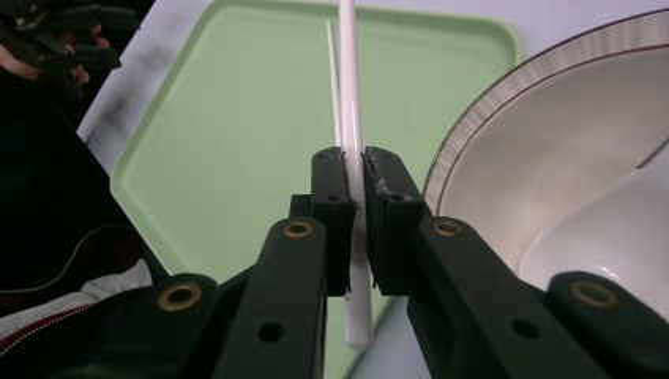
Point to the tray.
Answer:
[239,142]

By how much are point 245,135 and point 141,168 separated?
0.174m

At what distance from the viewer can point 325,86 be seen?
27.3 cm

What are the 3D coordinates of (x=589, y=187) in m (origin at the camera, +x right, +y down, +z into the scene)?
(0.094, -0.001, 0.126)

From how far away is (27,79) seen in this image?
1.330ft

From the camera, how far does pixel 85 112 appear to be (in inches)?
22.38

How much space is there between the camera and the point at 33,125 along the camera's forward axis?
0.410 m

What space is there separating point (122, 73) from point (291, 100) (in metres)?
0.399

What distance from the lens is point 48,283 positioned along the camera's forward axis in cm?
39.1

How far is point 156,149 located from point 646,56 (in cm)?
41.6

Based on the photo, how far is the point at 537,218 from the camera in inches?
5.41

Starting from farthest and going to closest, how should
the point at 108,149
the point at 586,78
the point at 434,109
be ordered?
the point at 108,149 > the point at 434,109 > the point at 586,78

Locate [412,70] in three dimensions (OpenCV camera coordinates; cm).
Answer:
(5.4, -8.1, 23.3)

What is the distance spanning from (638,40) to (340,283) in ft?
0.552

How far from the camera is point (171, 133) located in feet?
1.267

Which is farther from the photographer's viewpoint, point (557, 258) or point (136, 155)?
point (136, 155)

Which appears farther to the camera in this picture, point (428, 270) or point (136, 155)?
point (136, 155)

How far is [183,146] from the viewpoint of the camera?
364 mm
